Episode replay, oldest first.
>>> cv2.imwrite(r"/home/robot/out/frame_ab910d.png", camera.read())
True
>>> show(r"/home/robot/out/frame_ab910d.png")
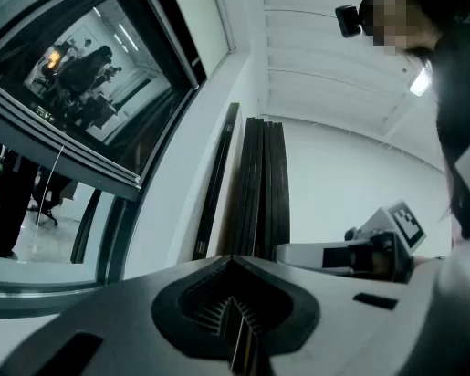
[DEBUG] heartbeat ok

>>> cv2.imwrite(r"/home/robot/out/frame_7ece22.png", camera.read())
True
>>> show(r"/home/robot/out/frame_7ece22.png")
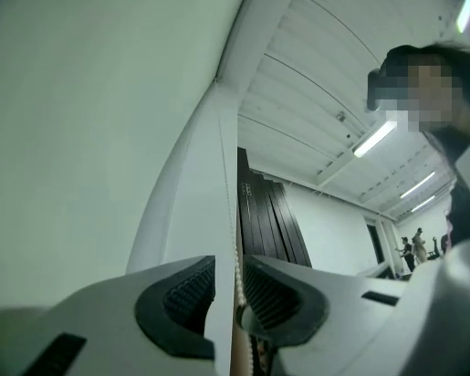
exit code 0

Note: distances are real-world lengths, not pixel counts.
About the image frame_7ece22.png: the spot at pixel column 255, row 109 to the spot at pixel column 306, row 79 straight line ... 650 mm
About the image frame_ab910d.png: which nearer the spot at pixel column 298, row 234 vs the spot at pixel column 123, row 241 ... The spot at pixel column 123, row 241
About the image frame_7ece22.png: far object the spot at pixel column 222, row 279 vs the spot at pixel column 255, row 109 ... The spot at pixel column 255, row 109
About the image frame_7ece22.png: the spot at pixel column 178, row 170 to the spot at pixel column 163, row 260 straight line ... 239 mm
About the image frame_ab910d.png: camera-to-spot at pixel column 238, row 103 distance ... 835 mm
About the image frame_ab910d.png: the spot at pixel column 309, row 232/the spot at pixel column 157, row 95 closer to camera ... The spot at pixel column 157, row 95
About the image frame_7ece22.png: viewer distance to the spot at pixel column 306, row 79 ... 1145 mm
